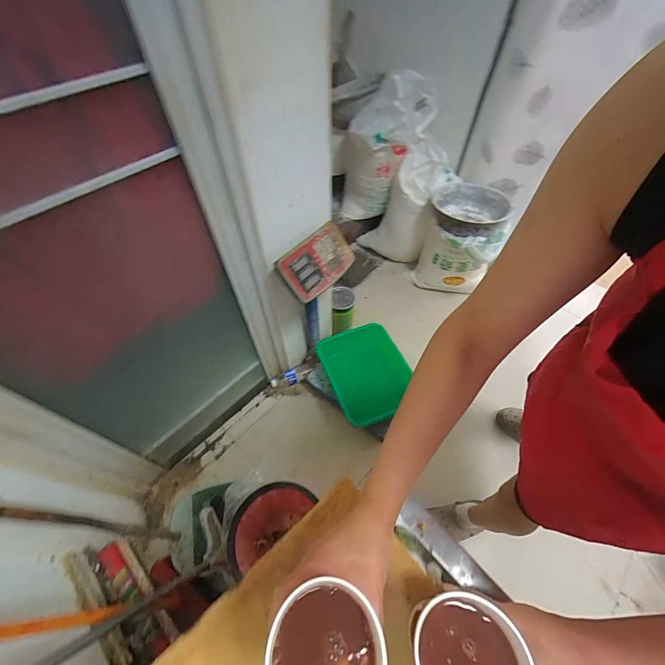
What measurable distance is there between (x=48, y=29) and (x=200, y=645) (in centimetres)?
85.9

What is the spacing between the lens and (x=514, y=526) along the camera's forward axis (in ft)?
2.59

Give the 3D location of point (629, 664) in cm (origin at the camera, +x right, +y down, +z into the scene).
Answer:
(25.8, 28.9, 27.2)

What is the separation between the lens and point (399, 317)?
166.4 cm

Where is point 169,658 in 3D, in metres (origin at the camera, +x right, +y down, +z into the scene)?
(-0.174, 0.348, 0.333)

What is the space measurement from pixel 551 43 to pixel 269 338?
1388mm

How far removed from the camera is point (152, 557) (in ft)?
3.46

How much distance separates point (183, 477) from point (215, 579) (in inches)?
13.88

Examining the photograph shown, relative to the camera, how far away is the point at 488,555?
3.655 feet

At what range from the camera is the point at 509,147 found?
4.272ft

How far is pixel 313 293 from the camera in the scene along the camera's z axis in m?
0.91

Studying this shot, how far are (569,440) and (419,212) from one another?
1.22m

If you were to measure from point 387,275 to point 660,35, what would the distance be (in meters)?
1.20

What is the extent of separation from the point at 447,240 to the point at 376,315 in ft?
1.64

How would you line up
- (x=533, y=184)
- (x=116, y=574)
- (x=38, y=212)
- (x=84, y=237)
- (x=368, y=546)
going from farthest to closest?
(x=533, y=184)
(x=116, y=574)
(x=84, y=237)
(x=38, y=212)
(x=368, y=546)

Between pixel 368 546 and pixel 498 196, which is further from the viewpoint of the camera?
pixel 498 196

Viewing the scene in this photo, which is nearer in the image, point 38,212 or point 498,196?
point 38,212

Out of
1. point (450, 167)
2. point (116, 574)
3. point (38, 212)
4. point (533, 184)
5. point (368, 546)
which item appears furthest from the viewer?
point (450, 167)

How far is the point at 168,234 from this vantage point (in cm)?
74.4

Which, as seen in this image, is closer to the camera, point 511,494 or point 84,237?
point 84,237

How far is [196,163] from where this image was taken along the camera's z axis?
62.2cm

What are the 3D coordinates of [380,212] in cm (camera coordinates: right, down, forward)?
(27.0, -68.0, 176.6)

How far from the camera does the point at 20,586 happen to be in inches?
26.21
